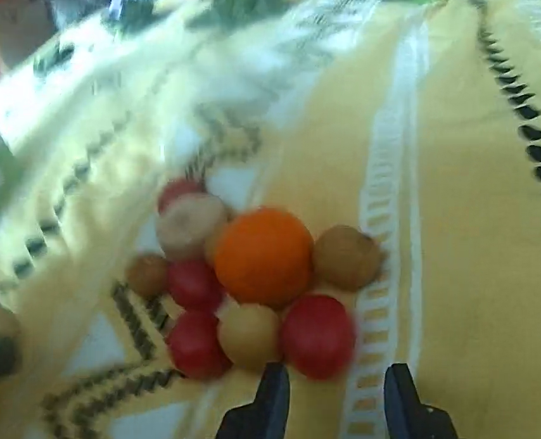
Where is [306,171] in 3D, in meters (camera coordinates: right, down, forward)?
(0.019, -0.026, 0.212)

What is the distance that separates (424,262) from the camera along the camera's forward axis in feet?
0.454

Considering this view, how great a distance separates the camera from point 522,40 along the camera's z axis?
265 mm

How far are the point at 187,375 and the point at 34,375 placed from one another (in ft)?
0.313

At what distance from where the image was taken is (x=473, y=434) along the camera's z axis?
0.091 meters

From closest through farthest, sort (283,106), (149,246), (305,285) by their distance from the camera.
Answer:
1. (305,285)
2. (149,246)
3. (283,106)

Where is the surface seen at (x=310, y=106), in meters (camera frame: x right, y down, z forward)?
(0.025, -0.076, 0.253)

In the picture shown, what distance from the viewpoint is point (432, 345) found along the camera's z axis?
0.118m

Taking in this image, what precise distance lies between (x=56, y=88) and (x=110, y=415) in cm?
55.4

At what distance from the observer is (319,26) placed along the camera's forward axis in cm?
38.9

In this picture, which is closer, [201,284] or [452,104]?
[201,284]

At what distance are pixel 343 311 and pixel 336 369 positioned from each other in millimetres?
20

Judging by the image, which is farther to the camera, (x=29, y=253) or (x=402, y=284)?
(x=29, y=253)

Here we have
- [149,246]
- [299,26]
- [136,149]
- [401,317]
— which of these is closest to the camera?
[401,317]

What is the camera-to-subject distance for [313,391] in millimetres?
127

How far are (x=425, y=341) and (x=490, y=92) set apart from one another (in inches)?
7.41

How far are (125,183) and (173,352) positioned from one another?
161 mm

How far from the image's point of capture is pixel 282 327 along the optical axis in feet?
0.441

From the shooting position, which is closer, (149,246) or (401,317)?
(401,317)

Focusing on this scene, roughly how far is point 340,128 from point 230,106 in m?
0.083

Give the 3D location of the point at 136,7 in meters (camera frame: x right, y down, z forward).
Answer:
(-0.254, -0.392, 0.609)

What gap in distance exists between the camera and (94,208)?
0.256 meters

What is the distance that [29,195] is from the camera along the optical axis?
0.935 feet
